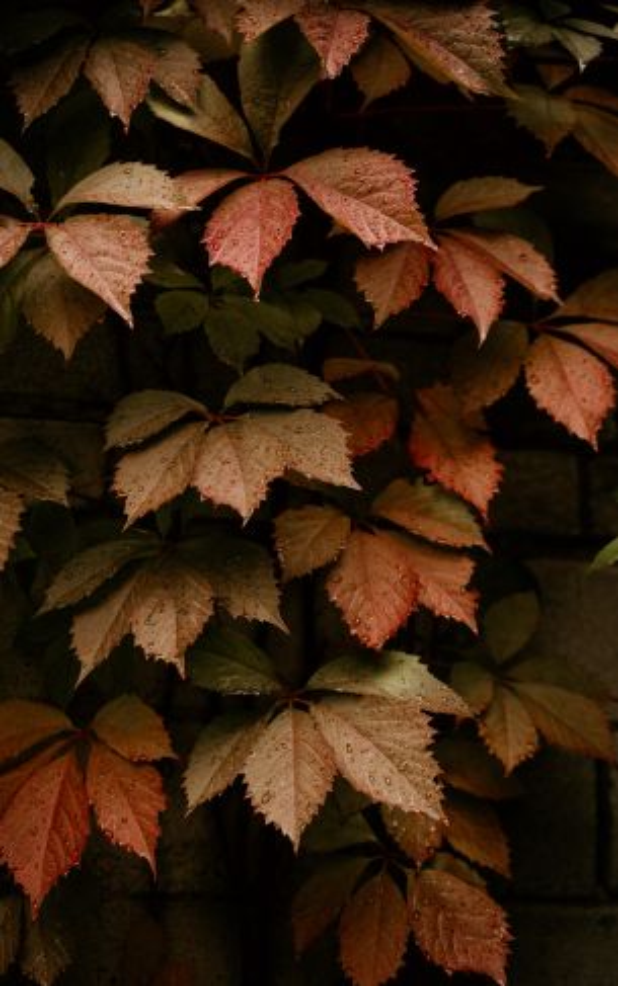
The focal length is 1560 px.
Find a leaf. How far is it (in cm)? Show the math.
Location: (390, 681)
Endpoints: (317, 671), (465, 703)
Span in pixels = √((465 - 317)² + (703 - 671)²) = 151 px
Physical span ≈ 9.8 cm
Depth = focal length × physical span / span in pixels = 1560 × 9.8 / 151 = 101.2 cm
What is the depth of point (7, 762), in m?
1.00
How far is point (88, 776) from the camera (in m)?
0.97
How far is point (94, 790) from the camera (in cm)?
96.4
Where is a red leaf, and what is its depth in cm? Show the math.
Location: (363, 195)
Endpoints: (302, 160), (430, 241)
Span in pixels = √((430 - 302)² + (241 - 160)²) = 151 px
Physical span ≈ 9.0 cm
Depth = focal length × physical span / span in pixels = 1560 × 9.0 / 151 = 93.0 cm
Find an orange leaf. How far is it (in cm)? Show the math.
Location: (452, 448)
Endpoints: (418, 391), (487, 507)
Span in pixels = √((487 - 418)² + (507 - 391)²) = 135 px
Physical span ≈ 9.2 cm
Depth = focal length × physical span / span in pixels = 1560 × 9.2 / 135 = 106.3 cm
